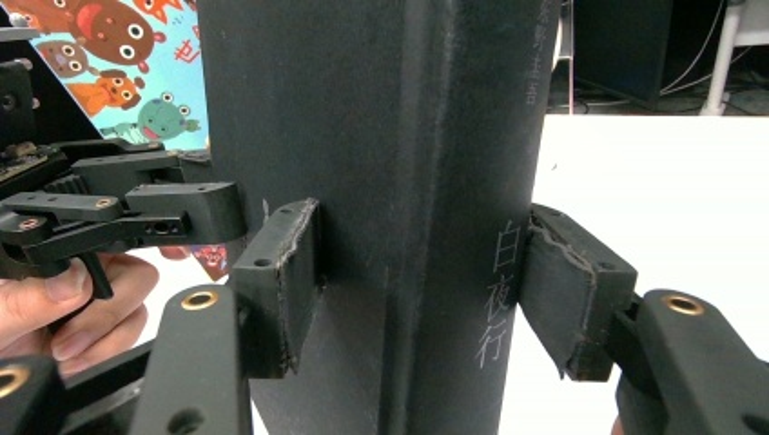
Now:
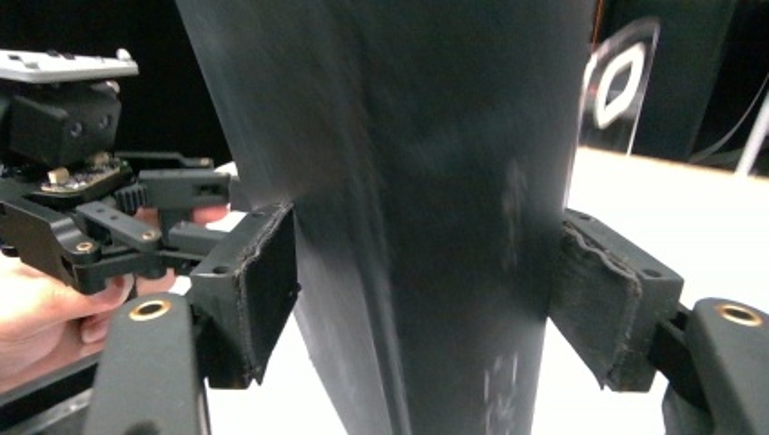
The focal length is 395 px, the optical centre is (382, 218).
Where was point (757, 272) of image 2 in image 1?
[712, 227]
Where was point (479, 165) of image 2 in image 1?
moved
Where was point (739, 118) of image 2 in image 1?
[703, 41]
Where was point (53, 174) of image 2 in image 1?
out of view
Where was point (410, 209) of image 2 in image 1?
moved
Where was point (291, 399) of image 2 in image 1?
out of view
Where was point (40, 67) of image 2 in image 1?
out of view
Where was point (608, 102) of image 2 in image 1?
hidden
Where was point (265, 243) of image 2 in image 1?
on the gripper
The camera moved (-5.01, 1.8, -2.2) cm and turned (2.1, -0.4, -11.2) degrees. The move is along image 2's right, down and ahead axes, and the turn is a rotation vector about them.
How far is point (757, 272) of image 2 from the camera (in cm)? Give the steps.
Match in image 1: (712, 227)
Lens distortion: small
Corrected for the turn = (712, 227) rotated by (-2.1, 0.4, 11.2) degrees = (709, 306)
Shift in x = 709 − 757 = -48 px
Pixels from centre = 709 − 382 = 327 px
Depth = (focal length × move right − pixels from centre × move ahead) / shift = (395 × (-5.01) − 327 × (-2.2)) / (-48) = (-1978.95 − (-719.4)) / (-48) = -1259.55 / (-48) = 26.2 cm
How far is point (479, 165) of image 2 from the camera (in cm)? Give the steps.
Match in image 1: it moved, so can't triangulate
Depth ≈ 7.3 cm
